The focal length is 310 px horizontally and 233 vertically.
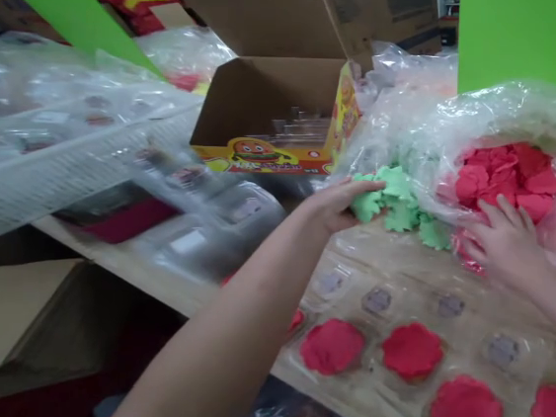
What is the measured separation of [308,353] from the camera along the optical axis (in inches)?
16.62

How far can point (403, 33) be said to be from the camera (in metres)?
0.919

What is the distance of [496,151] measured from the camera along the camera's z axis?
1.425 ft

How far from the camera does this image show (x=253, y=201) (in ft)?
1.886

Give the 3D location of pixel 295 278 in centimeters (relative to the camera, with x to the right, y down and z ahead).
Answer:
(1.9, 8.8, 33.7)

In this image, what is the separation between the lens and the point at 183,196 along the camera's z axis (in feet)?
1.998

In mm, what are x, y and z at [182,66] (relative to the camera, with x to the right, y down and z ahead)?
(-351, -721, 1368)

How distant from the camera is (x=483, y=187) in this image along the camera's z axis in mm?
416

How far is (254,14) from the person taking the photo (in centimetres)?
43.9

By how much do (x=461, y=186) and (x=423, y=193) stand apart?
10.9cm

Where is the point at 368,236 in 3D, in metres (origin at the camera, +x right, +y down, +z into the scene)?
(0.133, 0.064, 0.502)

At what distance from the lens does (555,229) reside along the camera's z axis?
336mm

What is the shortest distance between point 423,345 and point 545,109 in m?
0.439

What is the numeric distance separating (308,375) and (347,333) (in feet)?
0.211

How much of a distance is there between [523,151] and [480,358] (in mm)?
408

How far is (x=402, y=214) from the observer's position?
0.517 m

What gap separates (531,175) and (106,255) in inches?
30.14
